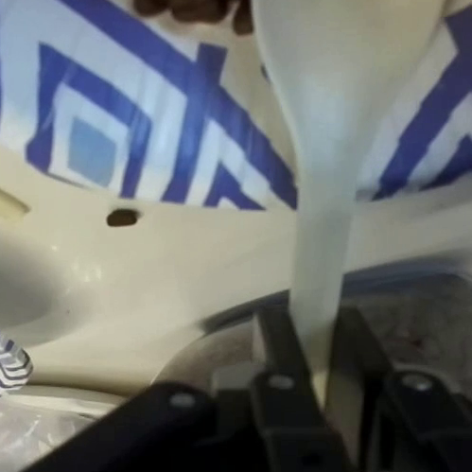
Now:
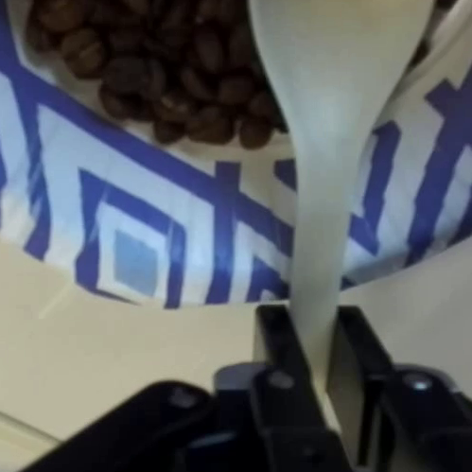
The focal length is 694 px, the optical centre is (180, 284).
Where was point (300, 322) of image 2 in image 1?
moved
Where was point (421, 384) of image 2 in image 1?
on the gripper
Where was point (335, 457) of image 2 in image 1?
on the gripper
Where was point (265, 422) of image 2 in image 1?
on the gripper
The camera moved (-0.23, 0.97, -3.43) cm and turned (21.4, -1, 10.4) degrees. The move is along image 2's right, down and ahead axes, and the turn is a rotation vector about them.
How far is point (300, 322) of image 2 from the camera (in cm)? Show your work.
Same point in image 1: it moved, so can't triangulate
Depth ≈ 16.1 cm
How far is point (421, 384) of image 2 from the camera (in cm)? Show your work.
Same point in image 1: it moves with the camera, so can't triangulate
Depth ≈ 12.7 cm
